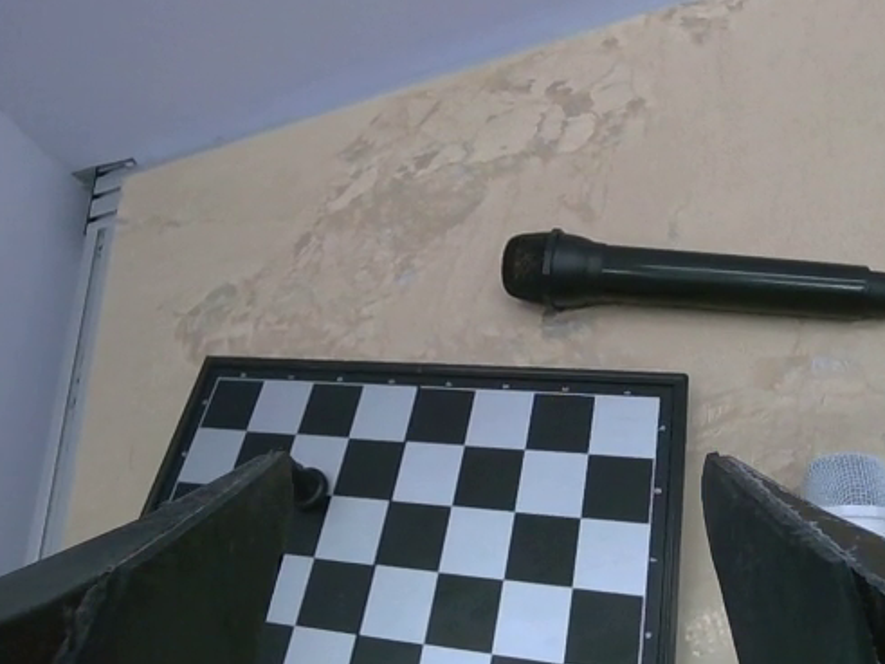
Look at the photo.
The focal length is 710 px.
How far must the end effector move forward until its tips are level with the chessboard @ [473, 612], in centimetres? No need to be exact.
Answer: 6 centimetres or so.
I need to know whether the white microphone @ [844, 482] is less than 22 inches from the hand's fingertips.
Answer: Yes
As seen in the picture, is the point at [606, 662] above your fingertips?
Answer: No.
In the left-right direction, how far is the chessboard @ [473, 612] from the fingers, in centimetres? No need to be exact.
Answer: For the chessboard @ [473, 612]: 2 centimetres left.
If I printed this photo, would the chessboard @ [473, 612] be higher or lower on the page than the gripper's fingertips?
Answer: The chessboard @ [473, 612] is lower in the photo.
